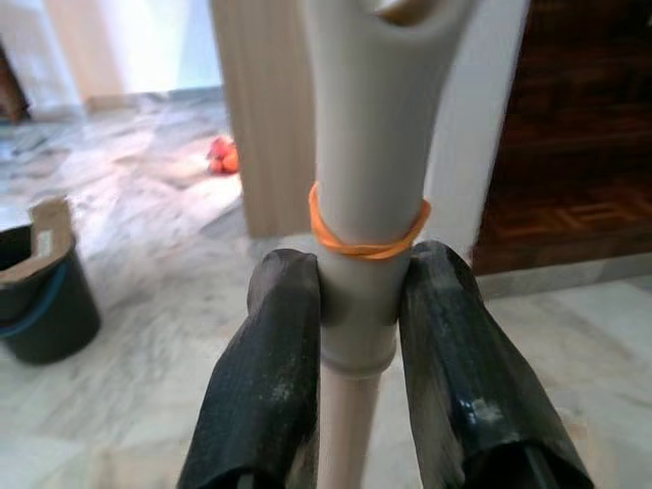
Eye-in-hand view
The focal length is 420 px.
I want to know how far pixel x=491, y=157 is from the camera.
35.9 in.
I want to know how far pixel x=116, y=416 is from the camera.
36.3 in.
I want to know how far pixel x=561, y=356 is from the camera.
38.4 in.
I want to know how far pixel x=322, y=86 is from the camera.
2.6 in.
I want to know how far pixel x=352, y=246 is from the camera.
3.0 in.
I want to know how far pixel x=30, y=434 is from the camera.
35.5 in.
